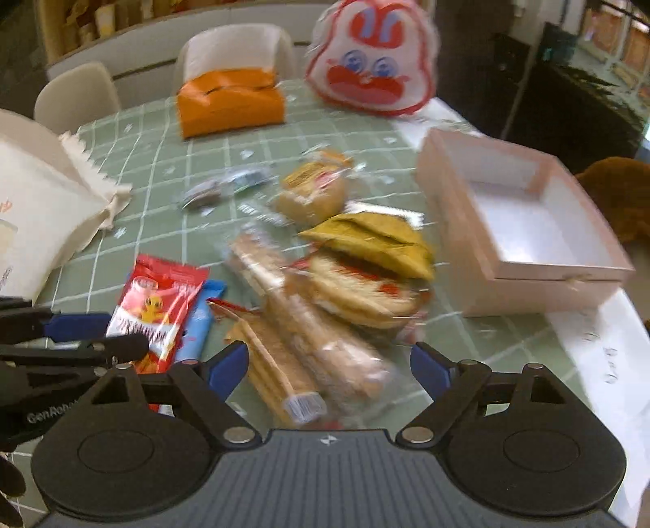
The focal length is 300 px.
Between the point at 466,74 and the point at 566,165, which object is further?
the point at 466,74

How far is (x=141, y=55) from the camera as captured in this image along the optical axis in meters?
0.747

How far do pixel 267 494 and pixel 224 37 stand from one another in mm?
480

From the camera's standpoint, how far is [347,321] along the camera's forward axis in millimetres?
186

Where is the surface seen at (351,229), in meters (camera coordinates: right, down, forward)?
(0.019, -0.030, 0.221)

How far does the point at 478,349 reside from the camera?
20.6 centimetres

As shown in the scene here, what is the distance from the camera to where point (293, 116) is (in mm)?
422

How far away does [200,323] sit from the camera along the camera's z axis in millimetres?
198

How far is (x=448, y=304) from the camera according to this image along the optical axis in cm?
23.1

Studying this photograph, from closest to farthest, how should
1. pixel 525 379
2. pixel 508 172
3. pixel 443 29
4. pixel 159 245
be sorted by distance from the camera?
pixel 525 379 < pixel 159 245 < pixel 508 172 < pixel 443 29

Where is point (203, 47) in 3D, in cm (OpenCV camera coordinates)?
(-17.7, -32.2, 32.0)

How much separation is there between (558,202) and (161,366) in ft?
1.507

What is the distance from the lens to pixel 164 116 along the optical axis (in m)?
0.419

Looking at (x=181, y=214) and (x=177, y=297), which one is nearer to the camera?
(x=177, y=297)

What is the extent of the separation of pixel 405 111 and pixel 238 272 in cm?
38.3

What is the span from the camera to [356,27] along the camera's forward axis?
0.342 m

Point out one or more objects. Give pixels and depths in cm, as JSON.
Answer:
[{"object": "cracker packs", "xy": [159, 308], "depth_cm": 18.9}]

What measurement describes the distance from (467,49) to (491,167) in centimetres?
224.1
